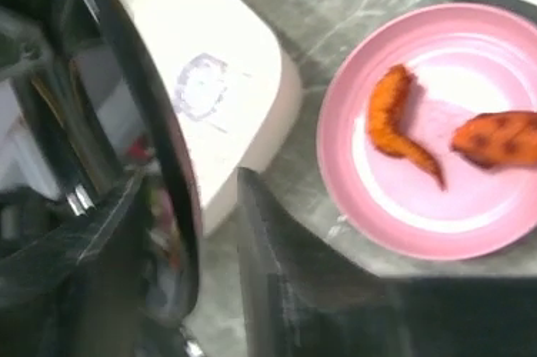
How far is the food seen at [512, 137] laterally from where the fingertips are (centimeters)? Right 21.3 centimeters
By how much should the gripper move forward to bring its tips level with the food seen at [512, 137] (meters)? Approx. 0.156 meters
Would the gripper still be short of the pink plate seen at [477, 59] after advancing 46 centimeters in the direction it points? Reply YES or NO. NO
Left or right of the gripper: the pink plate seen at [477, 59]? Right
